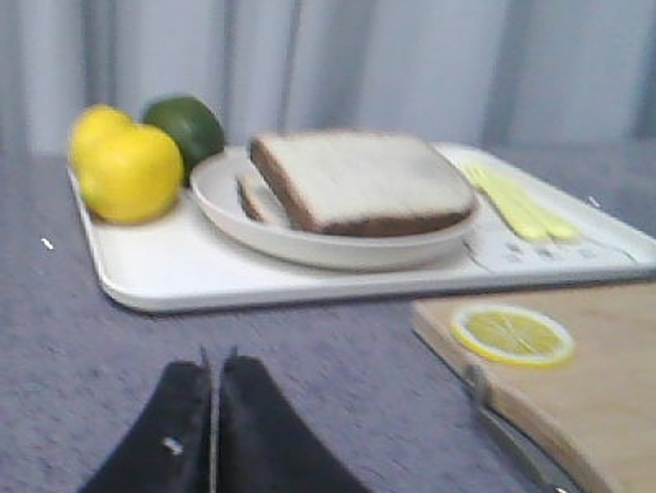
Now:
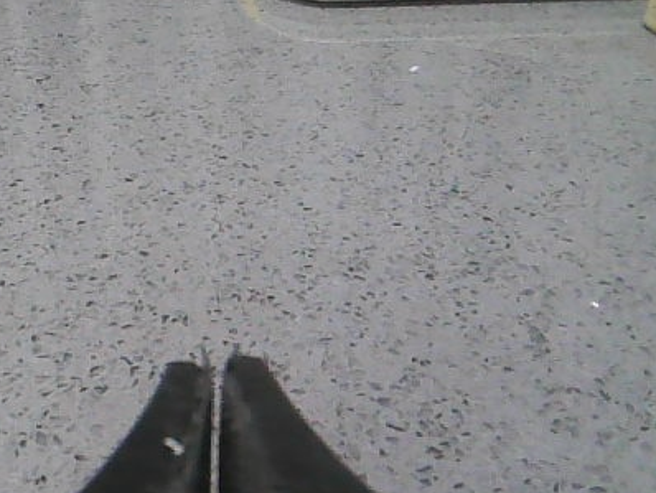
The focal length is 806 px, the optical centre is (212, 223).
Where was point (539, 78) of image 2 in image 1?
[329, 393]
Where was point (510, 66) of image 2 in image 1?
[306, 380]
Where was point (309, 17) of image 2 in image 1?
[141, 329]
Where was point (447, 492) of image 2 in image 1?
out of view
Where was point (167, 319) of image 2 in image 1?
out of view
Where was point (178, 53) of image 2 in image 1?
[24, 378]
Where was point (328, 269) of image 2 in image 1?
out of view
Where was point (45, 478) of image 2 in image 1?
out of view
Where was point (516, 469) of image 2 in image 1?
out of view
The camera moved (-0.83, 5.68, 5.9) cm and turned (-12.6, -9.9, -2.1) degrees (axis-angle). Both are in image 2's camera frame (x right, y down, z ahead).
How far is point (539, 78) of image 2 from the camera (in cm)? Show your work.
In image 1: (329, 393)
Lens distortion: small
Without the rotation = (329, 393) rotated by (12.6, 9.9, 2.1) degrees = (469, 223)
Shift in y = 223 - 78 = 145 px
Pixels from centre = 223 - 223 = 0 px
Depth = (focal length · move down - pixels from centre · move ahead) / shift = (806 · 5.68 - 0 · 5.9) / 145 = (4578.08 - 0) / 145 = 4578.08 / 145 = 31.6 cm
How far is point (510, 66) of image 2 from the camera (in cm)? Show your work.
In image 1: (306, 380)
Lens distortion: small
Without the rotation = (306, 380) rotated by (12.6, 9.9, 2.1) degrees = (446, 209)
Shift in y = 209 - 66 = 143 px
Pixels from centre = 209 - 223 = -14 px
Depth = (focal length · move down - pixels from centre · move ahead) / shift = (806 · 5.68 - (-14) · 5.9) / 143 = (4578.08 - (-82.6)) / 143 = 4660.68 / 143 = 32.6 cm
